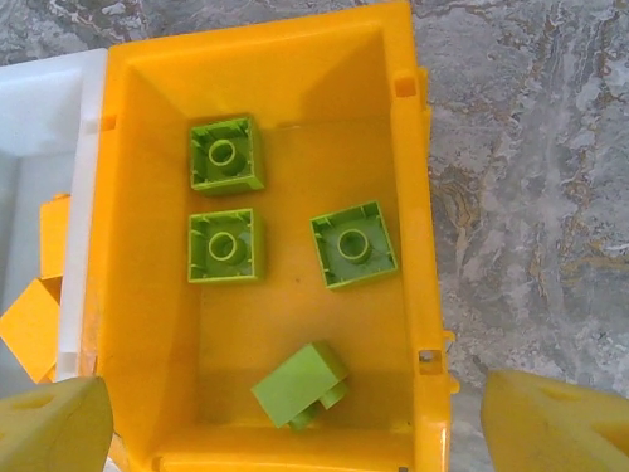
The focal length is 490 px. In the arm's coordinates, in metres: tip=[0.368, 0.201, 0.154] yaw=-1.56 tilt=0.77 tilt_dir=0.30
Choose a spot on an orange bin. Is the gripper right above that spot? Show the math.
Orange bin: at (264, 73)
Going straight down, the gripper lands at: (377, 374)
Offset right in the picture ≈ -0.031 m
Offset up in the picture ≈ 0.119 m
Picture right, in the arm's axes = (cos(yaw), sin(yaw)) = (cos(-1.56), sin(-1.56)) = (0.011, -1.000)
Picture up, in the arm's axes = (-sin(yaw), cos(yaw)) = (1.000, 0.011)
Move = offset right × picture right + offset up × picture up = -0.031 × (0.011, -1.000) + 0.119 × (1.000, 0.011) = (0.119, 0.032) m
New position = tip + move = (0.368, 0.201) + (0.119, 0.032) = (0.487, 0.233) m
Length of the move = √(0.119² + 0.032²) = 0.123 m
Lined up (within 0.02 m)? 0.123 ≥ 0.02, so no
